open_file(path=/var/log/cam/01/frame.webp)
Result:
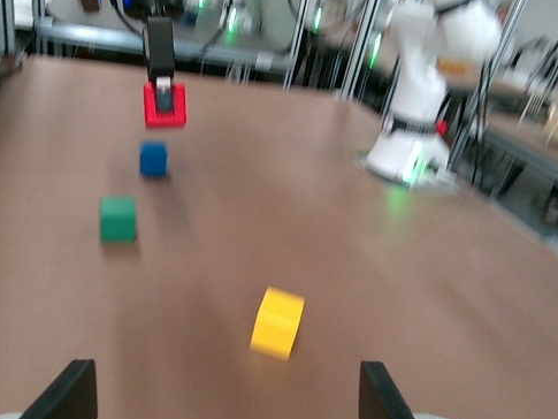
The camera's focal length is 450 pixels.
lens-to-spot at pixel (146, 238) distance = 682 mm
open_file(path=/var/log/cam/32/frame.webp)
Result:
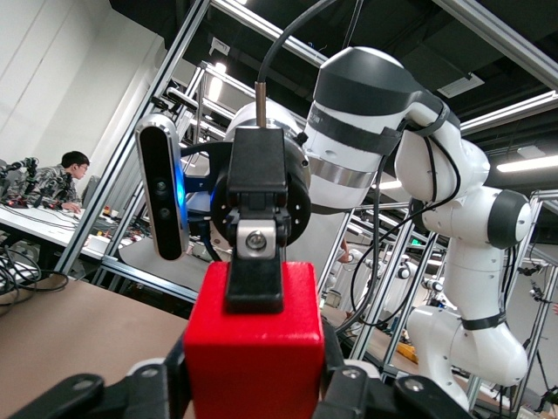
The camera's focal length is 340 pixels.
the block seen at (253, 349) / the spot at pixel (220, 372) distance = 18 mm
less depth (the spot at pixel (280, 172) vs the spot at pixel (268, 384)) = the spot at pixel (268, 384)
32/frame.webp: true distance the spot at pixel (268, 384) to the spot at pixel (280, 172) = 89 mm
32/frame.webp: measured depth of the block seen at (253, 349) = 121 mm
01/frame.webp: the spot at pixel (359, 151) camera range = 1221 mm
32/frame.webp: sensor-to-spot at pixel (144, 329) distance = 1008 mm
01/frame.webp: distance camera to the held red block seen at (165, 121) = 657 mm
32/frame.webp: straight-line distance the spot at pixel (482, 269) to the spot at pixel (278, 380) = 695 mm
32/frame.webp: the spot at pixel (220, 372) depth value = 127 mm
